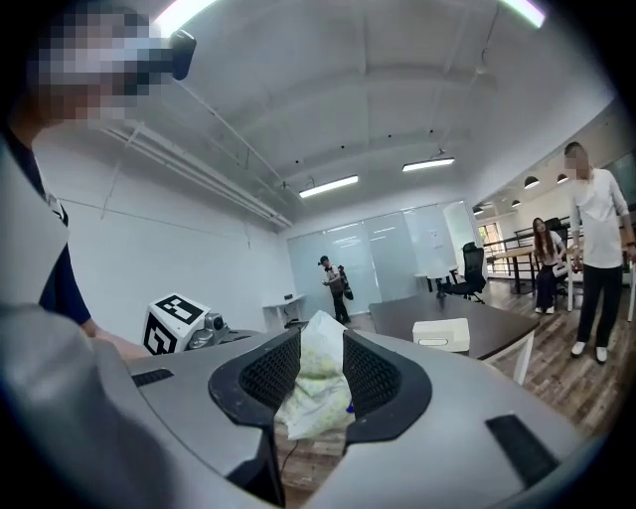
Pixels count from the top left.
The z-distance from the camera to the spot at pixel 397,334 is 78 centimetres.
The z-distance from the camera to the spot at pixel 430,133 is 243 centimetres.
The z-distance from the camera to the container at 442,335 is 48 centimetres.
